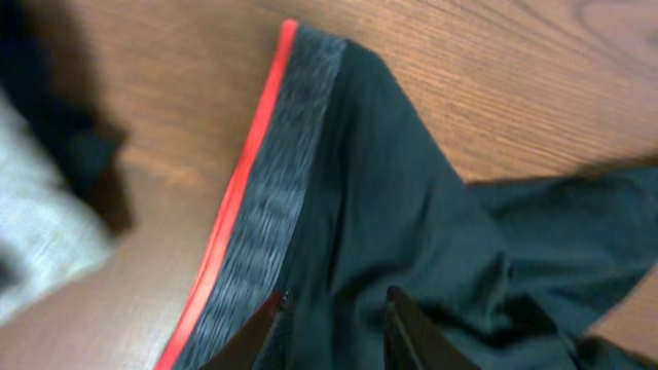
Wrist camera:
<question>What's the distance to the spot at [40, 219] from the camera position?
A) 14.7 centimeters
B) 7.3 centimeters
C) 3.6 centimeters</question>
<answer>A)</answer>
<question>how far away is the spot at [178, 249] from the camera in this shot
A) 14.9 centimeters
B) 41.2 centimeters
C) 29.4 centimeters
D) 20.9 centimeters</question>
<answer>D)</answer>
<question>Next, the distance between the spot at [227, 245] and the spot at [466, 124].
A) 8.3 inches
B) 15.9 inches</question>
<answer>A)</answer>
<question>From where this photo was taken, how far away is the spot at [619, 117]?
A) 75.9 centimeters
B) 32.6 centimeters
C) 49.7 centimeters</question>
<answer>B)</answer>
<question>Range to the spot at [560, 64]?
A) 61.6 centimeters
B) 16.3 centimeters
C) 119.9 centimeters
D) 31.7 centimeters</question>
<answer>D)</answer>
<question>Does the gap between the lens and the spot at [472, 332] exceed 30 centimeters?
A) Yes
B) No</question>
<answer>B)</answer>
